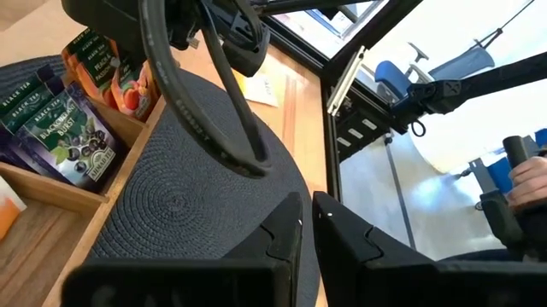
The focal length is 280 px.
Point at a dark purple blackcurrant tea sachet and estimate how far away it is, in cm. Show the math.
Position in the image: (71, 141)
Edge pixels: (43, 108), (104, 181)
Span in pixels = sqrt((104 - 43)^2 + (181 - 108)^2) = 95 px
True span ≈ 7.0 cm
Distance = focal length * true span / span in pixels = 280 * 7.0 / 95 = 20.6 cm
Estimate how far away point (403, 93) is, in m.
2.268
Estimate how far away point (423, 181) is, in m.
2.772
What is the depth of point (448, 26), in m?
2.819
